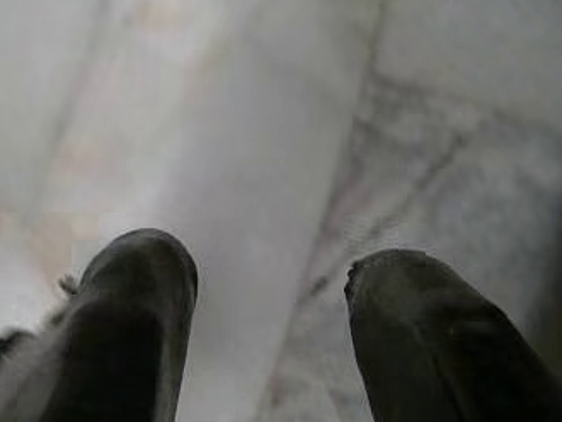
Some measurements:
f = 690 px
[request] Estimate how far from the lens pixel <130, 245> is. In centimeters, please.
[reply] 10.0 centimetres.
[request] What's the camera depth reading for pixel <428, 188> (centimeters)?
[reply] 65.5 centimetres.
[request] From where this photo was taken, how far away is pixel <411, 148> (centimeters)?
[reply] 65.2 centimetres.
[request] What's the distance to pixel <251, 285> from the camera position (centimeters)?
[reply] 64.1 centimetres.
